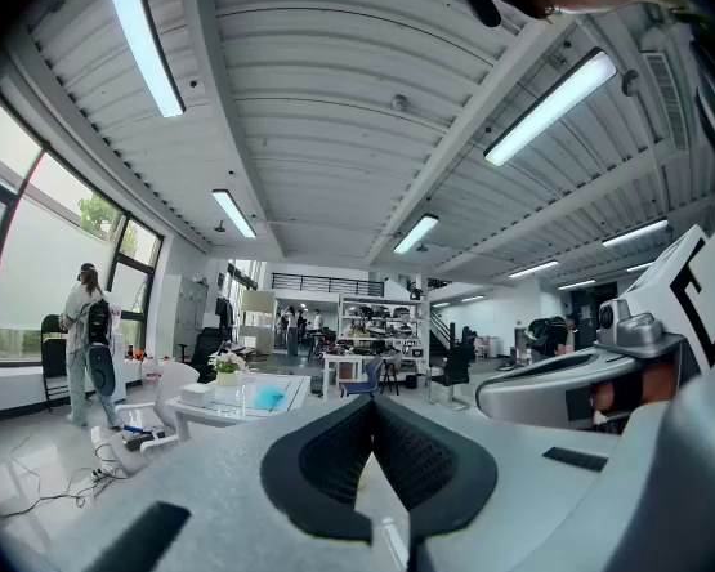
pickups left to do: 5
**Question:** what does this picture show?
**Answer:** a wide-angle view past a gripper's dark jaws into an open workshop-style office with tables, chairs, shelves and a few people.

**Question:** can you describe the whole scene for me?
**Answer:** it's a big, bright indoor workspace with a white beamed ceiling, long light fixtures and large windows on the left. a pale gripper with dark textured jaws fills the foreground, and behind it there's a white table with flowers, some chairs and shelves full of stuff. a few people are around, including one standing by the windows with a dark backpack.

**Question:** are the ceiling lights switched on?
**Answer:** yes, they're lit

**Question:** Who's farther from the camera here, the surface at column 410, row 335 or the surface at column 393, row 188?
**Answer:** surface at column 410, row 335

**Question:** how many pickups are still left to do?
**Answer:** 5 pickups

